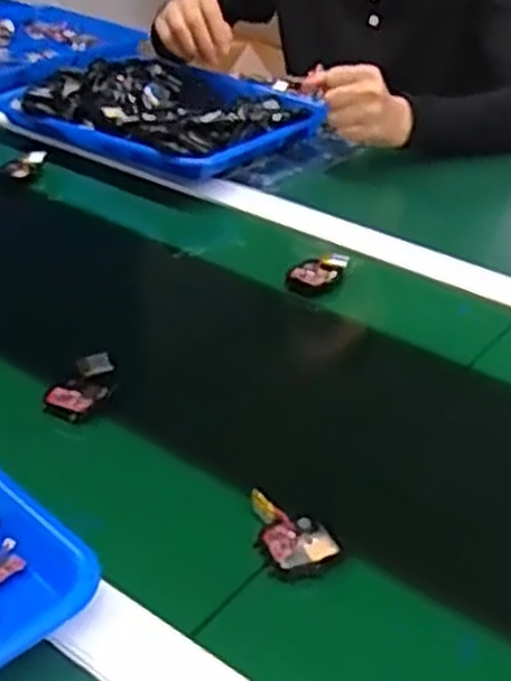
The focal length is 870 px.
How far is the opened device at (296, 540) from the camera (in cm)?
48.4
